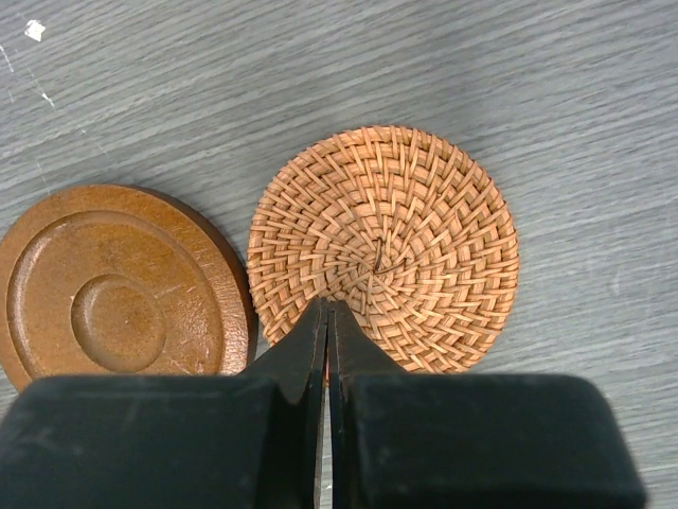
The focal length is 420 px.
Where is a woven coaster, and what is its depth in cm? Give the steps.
Pixel: (398, 240)
Edges: (254, 218), (516, 271)
Size in the image = √((516 - 254)² + (271 - 218)²) = 267 px
Actual size ≈ 9.1 cm
Depth = focal length × actual size / size in the image = 420 × 9.1 / 267 = 14.3 cm
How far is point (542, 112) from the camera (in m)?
0.138
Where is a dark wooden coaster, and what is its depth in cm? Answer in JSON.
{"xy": [111, 287], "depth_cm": 16.0}
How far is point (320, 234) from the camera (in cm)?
14.5
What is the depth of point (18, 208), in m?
0.167
